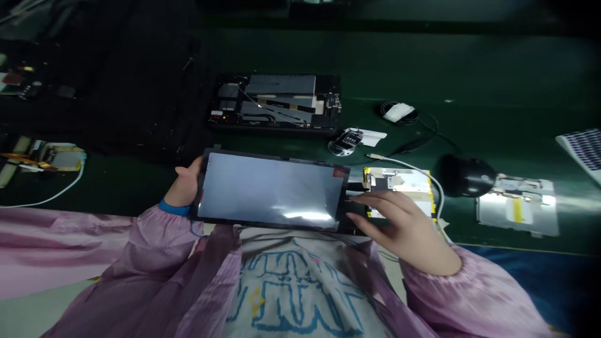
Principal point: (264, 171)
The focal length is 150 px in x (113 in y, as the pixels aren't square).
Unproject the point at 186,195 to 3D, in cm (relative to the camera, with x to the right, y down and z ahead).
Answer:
(-11.4, 4.6, 22.2)

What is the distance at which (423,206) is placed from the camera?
291mm

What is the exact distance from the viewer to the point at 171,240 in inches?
9.15

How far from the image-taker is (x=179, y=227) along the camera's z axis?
0.243m

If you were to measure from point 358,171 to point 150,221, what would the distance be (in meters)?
0.392

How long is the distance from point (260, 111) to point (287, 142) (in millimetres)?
94

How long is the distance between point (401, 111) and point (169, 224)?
522 millimetres

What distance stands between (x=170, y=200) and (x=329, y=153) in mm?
321

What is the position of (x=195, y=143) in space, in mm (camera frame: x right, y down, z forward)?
(-127, -68, 281)

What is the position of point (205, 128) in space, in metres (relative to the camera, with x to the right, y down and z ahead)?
(-0.114, -0.110, 0.294)

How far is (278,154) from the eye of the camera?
1.095 ft

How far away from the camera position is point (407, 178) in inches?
11.87

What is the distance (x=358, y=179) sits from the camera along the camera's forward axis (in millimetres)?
307

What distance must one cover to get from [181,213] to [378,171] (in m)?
0.381

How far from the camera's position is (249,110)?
0.296 metres

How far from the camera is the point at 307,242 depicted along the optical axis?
1.033 feet

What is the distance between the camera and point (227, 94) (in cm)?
30.5
